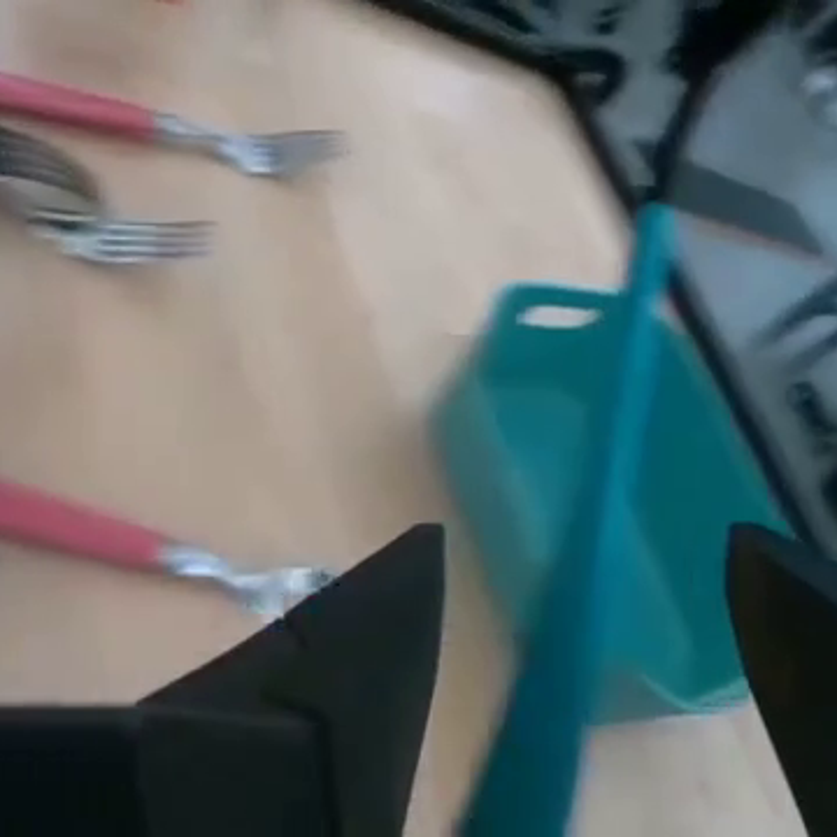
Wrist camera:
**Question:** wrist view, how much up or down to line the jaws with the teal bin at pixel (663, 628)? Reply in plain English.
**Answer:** Target offset 18.5 centimeters down.

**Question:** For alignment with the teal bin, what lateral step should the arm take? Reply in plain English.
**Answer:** Maybe 6.8 centimeters right.

